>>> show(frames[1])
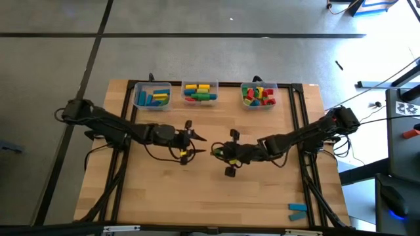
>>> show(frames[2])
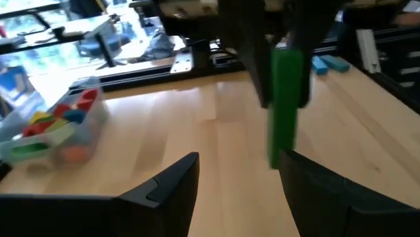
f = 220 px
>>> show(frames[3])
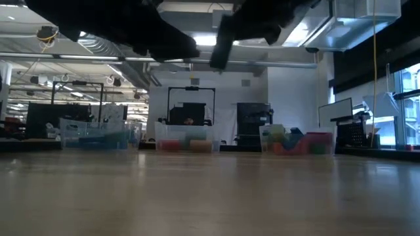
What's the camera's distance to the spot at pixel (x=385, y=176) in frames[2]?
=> approx. 0.277 meters
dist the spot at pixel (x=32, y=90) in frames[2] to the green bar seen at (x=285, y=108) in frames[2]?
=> approx. 3.342 meters
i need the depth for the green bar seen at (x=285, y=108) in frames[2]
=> approx. 0.120 meters
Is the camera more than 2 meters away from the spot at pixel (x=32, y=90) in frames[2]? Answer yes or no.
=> yes
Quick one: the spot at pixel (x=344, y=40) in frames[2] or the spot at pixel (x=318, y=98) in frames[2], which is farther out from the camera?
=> the spot at pixel (x=344, y=40) in frames[2]
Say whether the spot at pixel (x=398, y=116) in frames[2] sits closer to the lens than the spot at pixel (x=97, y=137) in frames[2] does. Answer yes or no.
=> yes
